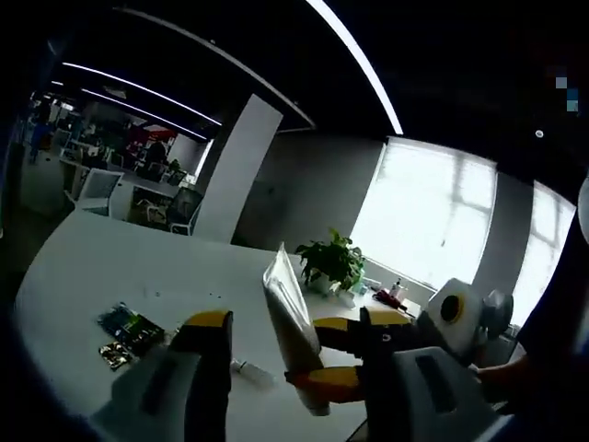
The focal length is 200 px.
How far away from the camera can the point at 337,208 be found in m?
2.850

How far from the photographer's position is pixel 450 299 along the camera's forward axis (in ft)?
0.377

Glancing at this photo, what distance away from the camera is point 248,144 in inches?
110.91

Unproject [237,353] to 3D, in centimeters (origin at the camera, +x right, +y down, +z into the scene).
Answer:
(-15.3, 33.4, 39.2)

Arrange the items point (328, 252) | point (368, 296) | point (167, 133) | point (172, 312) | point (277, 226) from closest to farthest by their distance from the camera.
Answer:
point (172, 312) < point (328, 252) < point (368, 296) < point (277, 226) < point (167, 133)

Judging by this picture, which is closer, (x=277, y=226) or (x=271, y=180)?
(x=277, y=226)

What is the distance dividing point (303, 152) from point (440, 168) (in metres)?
2.436

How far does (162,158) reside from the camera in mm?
3169

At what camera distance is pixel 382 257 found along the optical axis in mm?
2355

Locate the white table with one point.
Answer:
[110, 267]

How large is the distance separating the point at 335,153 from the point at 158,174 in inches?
126.46

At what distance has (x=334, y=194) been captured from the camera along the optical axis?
2928 millimetres

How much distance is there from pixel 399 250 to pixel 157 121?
633.7 cm

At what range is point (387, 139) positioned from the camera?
2587mm

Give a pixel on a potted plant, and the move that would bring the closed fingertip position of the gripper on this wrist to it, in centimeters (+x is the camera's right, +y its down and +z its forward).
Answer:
(331, 261), offset (18.3, 16.5, 90.5)

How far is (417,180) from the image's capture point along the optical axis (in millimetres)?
2220

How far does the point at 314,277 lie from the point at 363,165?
2.241 meters

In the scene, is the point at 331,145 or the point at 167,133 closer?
the point at 331,145

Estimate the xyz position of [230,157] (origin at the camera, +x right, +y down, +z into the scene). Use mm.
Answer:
(-1026, -970, 2700)
